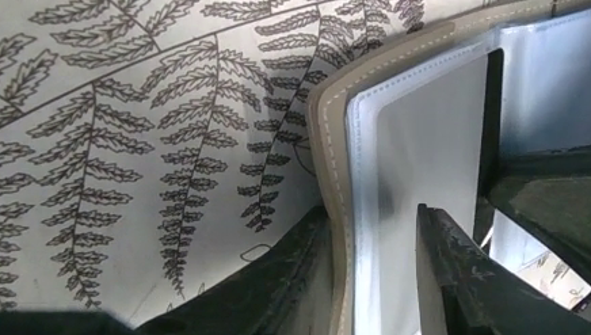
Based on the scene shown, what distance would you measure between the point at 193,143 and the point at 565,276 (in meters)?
0.225

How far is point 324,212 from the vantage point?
0.136 meters

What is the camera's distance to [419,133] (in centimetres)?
14.8

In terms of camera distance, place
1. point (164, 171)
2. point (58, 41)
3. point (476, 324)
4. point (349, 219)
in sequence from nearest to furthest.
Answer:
1. point (476, 324)
2. point (58, 41)
3. point (164, 171)
4. point (349, 219)

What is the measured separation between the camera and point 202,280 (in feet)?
0.448

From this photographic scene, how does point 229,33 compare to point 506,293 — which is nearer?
point 506,293

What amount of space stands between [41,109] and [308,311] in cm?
5.5

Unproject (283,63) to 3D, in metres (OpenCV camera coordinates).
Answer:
(-0.002, -0.023, 0.127)

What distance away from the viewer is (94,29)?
0.102m

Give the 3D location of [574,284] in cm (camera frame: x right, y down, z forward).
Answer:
(14.5, 6.1, 28.6)

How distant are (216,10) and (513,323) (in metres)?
0.078

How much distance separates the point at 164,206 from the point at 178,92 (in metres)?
0.024

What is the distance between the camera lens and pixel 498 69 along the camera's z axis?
0.532ft

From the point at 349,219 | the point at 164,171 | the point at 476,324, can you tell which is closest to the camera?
the point at 476,324

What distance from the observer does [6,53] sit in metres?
0.097

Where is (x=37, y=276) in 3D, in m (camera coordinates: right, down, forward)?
(-0.046, 0.019, 0.113)

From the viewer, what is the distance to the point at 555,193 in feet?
0.555

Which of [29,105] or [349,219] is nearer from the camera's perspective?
[29,105]

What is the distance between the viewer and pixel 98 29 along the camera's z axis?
0.337 feet

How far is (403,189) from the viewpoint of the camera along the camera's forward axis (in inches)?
5.97

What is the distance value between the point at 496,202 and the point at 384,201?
1.95 inches

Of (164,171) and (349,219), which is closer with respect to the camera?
(164,171)
